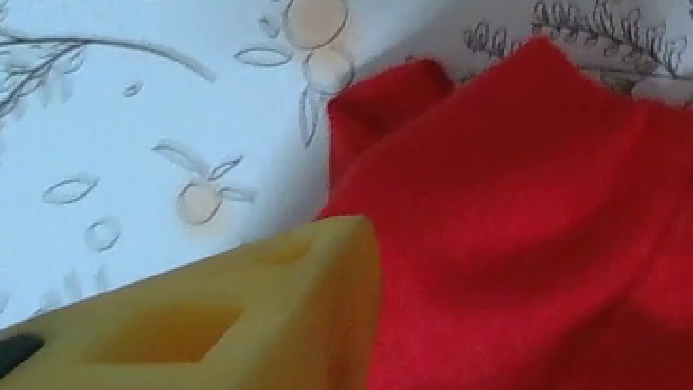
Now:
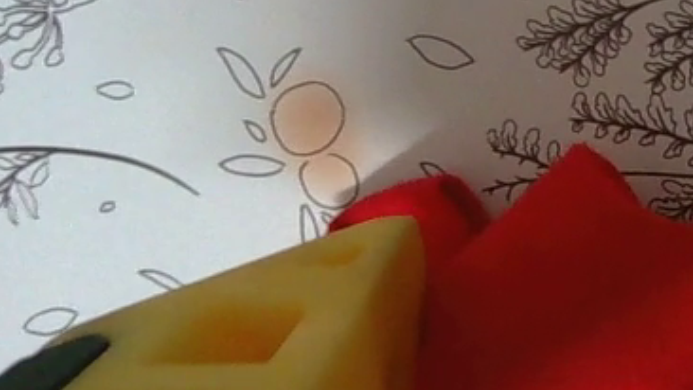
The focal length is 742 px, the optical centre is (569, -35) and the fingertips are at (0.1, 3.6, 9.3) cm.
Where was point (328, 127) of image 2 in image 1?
[332, 26]
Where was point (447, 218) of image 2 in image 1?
[426, 98]
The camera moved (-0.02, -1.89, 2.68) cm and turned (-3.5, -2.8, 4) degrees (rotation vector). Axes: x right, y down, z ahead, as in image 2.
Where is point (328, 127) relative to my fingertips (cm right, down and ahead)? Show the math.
Same point in image 1: (332, 26)
Lens distortion: small
Without the rotation = (332, 26) rotated by (3.5, 2.8, -4) degrees = (375, -5)
Disparity in y = -5 - 127 = -132 px
Pixels from centre = -5 - (-35) = 30 px
Depth = (focal length * move down - pixels from centre * move ahead) / disparity = (742 * (-1.89) - 30 * 2.68) / (-132) = (-1402.38 - 80.4) / (-132) = -1482.78 / (-132) = 11.2 cm
Right of the camera = (x - centre x) * depth / focal length = (328 - 569) * 11.2 / 742 = -3.6 cm
Down from the camera = (y - centre y) * depth / focal length = (127 - (-35)) * 11.2 / 742 = 2.4 cm
Offset = (right, down, depth) - fingertips = (-3.6, 2.4, 11.2) - (0.1, 3.6, 9.3) = (-3.7, -1.2, 1.9) cm
Is that point where the fingertips would close? no
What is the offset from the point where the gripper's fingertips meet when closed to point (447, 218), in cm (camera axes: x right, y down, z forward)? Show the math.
Same point in image 1: (426, 98)
Lens distortion: small
Without the rotation = (426, 98) rotated by (3.5, 2.8, -4) degrees = (472, 59)
Disparity in y = 59 - 218 = -159 px
Pixels from centre = 59 - (-35) = 94 px
Depth = (focal length * move down - pixels from centre * move ahead) / disparity = (742 * (-1.89) - 94 * 2.68) / (-159) = (-1402.38 - 251.92) / (-159) = -1654.3 / (-159) = 10.4 cm
Right of the camera = (x - centre x) * depth / focal length = (447 - 569) * 10.4 / 742 = -1.7 cm
Down from the camera = (y - centre y) * depth / focal length = (218 - (-35)) * 10.4 / 742 = 3.5 cm
Offset = (right, down, depth) - fingertips = (-1.7, 3.5, 10.4) - (0.1, 3.6, 9.3) = (-1.8, -0.1, 1.1) cm
Is that point where the fingertips would close? maybe
